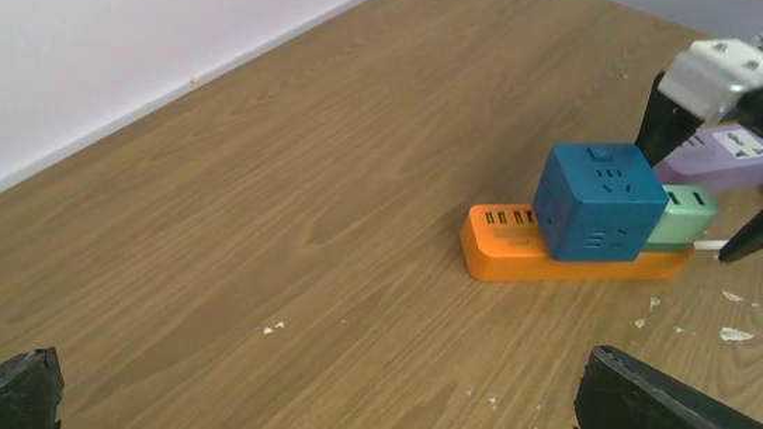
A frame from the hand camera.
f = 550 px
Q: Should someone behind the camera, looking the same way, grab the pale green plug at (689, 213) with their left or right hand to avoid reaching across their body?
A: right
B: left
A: A
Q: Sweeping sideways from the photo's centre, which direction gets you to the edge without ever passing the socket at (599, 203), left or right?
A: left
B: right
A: A
